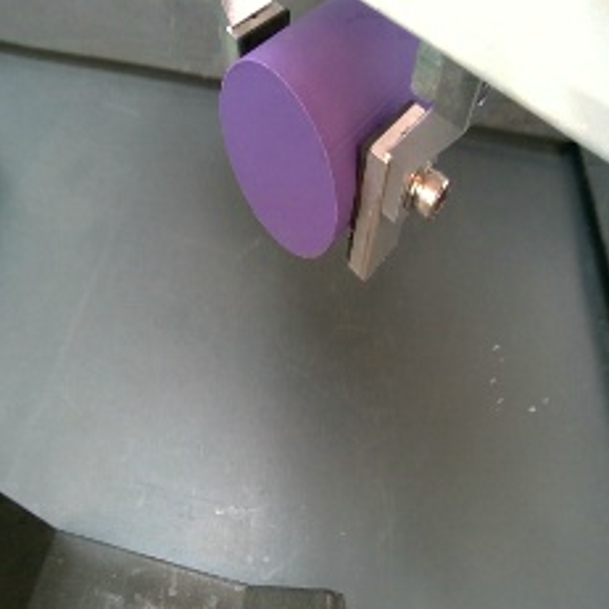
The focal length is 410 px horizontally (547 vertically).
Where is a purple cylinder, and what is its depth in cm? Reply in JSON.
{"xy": [299, 112], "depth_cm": 11.0}
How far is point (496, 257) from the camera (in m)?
0.21
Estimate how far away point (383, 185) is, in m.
0.11
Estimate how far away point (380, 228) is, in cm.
12.2
